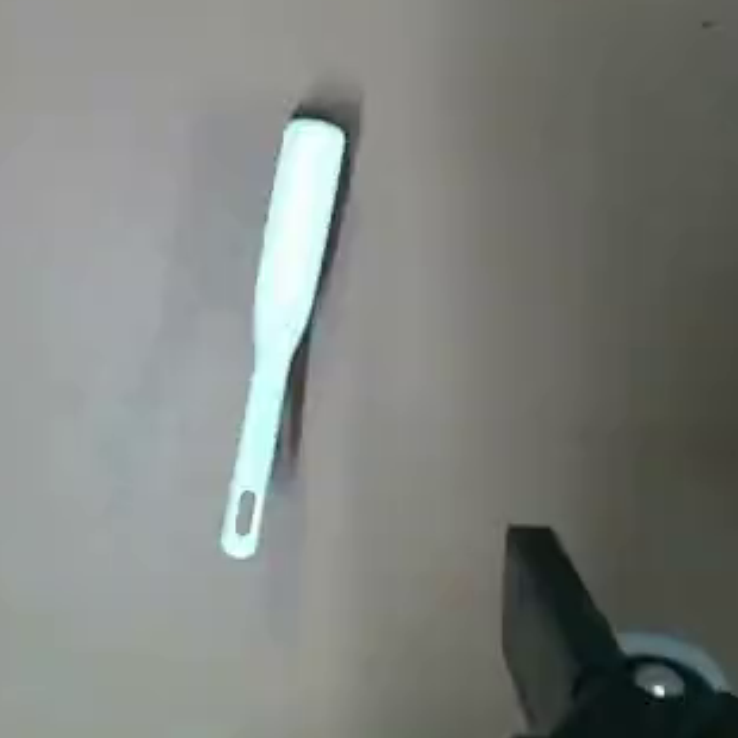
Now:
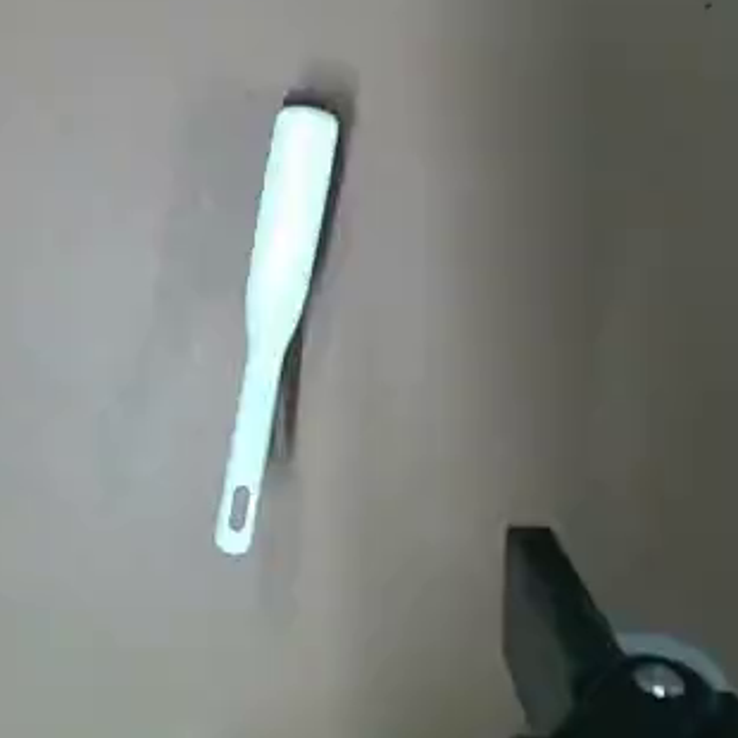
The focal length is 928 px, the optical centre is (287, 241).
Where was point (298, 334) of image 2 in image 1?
[304, 342]
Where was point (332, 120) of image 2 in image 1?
[339, 132]
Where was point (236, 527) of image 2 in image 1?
[242, 531]
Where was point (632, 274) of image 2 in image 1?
[630, 285]
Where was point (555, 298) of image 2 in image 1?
[555, 308]
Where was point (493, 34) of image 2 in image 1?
[496, 50]
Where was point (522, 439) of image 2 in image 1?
[522, 446]
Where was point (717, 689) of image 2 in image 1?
on the gripper
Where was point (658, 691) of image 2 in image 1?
on the gripper
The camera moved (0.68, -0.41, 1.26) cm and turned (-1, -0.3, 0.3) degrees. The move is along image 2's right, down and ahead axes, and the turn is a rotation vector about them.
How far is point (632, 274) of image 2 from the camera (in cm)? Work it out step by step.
Match in image 1: (630, 285)
Lens distortion: small
Without the rotation = (630, 285) rotated by (1, 0.3, -0.3) degrees = (635, 267)
Disparity in y = 267 − 274 = -7 px, too small to triangulate
Estimated depth ≈ 61.0 cm
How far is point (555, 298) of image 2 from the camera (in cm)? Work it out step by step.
Match in image 1: (555, 308)
Lens distortion: small
Without the rotation = (555, 308) rotated by (1, 0.3, -0.3) degrees = (560, 290)
Disparity in y = 290 − 298 = -8 px, too small to triangulate
Estimated depth ≈ 61.5 cm
